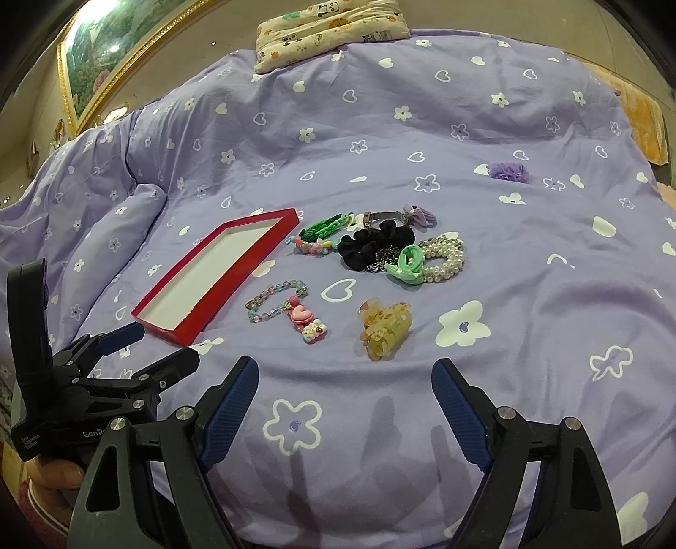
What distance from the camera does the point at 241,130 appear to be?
0.578 metres

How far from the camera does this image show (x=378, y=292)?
9.75 inches

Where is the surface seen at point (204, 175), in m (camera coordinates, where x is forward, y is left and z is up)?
(0.651, 0.421, 0.349)

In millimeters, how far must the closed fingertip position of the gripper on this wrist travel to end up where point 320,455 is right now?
70

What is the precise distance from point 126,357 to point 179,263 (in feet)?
0.695

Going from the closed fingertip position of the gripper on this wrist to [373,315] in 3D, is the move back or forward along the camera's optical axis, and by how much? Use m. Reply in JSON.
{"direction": "forward", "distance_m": 0.061}

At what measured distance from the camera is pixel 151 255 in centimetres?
57.6

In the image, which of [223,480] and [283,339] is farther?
[283,339]

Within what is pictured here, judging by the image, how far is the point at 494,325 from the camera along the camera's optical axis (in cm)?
16.9

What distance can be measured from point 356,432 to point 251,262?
27.8 centimetres

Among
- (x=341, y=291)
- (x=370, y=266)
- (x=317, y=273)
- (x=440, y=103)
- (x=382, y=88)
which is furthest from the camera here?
(x=382, y=88)

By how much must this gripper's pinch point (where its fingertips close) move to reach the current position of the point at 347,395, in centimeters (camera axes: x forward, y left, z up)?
(3.4, -0.1, -3.4)

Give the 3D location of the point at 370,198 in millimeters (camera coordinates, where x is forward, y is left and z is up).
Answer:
(411, -45, 152)

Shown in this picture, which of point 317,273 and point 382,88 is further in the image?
point 382,88

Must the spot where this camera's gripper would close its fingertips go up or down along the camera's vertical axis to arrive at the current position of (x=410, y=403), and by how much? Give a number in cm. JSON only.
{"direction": "down", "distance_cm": 3.5}

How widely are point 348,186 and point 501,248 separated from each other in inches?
12.26

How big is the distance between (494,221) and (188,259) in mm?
531

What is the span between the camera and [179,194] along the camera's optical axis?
71.1 cm

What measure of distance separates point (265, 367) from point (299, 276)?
142mm

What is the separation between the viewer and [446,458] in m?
0.120

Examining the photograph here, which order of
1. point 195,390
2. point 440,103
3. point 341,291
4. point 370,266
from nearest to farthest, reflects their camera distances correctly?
1. point 195,390
2. point 341,291
3. point 370,266
4. point 440,103

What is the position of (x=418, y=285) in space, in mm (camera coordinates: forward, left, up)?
(240, -72, 5)

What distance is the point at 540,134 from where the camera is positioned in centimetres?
38.1

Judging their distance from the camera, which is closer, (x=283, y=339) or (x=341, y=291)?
(x=283, y=339)

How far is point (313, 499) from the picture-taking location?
0.397 ft

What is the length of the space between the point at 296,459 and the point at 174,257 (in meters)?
0.553

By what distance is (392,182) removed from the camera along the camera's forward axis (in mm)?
423
